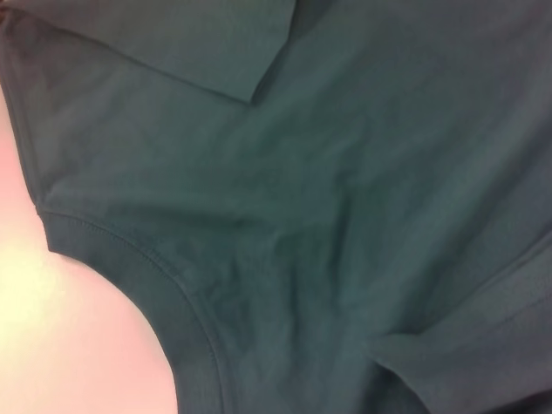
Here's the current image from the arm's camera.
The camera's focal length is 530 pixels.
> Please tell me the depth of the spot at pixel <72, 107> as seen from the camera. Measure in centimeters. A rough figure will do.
Its depth is about 35 cm.
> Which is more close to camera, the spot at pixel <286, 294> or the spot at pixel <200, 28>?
Pretty sure it's the spot at pixel <286, 294>.
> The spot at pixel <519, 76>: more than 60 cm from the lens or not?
No.
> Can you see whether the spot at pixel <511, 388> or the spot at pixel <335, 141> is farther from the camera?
It's the spot at pixel <335, 141>.
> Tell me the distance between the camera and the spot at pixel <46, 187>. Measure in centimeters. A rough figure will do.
Its depth is about 32 cm.
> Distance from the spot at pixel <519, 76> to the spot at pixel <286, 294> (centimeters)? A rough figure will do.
About 20 cm, straight-line.
